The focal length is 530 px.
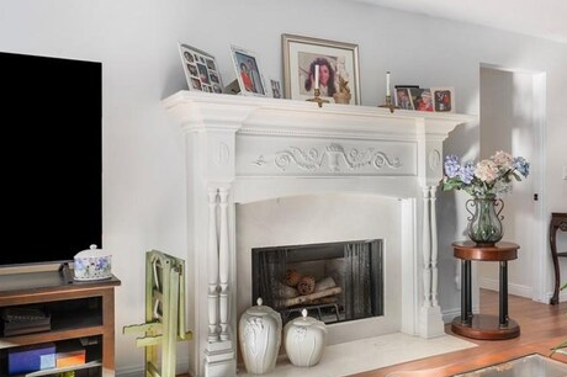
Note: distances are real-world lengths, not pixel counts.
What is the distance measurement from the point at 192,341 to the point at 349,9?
2352mm

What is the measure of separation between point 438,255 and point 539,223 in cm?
134

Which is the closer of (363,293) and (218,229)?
(218,229)

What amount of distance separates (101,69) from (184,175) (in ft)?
2.38

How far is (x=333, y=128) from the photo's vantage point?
3.31m

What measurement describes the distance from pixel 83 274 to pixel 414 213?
2149mm

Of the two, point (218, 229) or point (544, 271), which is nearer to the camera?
point (218, 229)

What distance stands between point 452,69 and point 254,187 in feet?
6.45

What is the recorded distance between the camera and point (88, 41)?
9.40ft

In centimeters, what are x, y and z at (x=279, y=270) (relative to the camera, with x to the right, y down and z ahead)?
(-2, 52, 343)

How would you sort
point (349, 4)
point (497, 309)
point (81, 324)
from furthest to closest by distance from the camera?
point (497, 309) > point (349, 4) > point (81, 324)

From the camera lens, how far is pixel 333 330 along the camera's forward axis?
3515 millimetres

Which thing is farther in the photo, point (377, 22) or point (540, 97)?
point (540, 97)

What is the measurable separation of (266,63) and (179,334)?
1.68 m

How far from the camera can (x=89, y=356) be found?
2.54 m

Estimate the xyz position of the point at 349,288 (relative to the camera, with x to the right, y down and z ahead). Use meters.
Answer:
(0.45, 0.69, 3.64)

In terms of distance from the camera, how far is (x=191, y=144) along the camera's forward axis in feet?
9.88

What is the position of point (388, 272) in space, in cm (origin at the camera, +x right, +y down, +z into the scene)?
(74, 59, 370)

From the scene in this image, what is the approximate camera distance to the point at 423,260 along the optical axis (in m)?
3.64

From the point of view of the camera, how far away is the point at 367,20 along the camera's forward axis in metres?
3.66

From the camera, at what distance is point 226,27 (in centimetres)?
321

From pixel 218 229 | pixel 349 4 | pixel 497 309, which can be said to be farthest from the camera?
pixel 497 309

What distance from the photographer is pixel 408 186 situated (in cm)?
363
